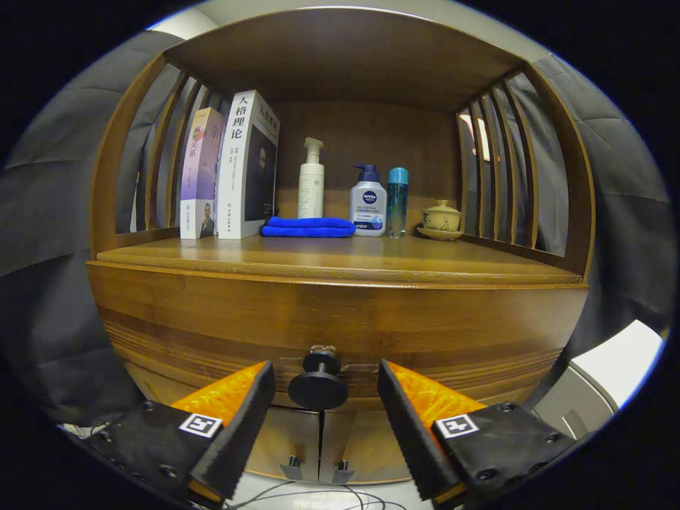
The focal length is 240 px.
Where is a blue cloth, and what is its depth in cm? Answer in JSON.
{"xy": [308, 227], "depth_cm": 34.0}
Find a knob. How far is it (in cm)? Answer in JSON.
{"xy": [318, 390], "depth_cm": 11.9}
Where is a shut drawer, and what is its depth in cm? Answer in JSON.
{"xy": [335, 324], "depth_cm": 16.0}
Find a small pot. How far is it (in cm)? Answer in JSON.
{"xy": [441, 217], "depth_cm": 38.4}
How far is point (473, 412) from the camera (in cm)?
6.2
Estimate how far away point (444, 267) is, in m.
0.18
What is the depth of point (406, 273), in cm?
16.1
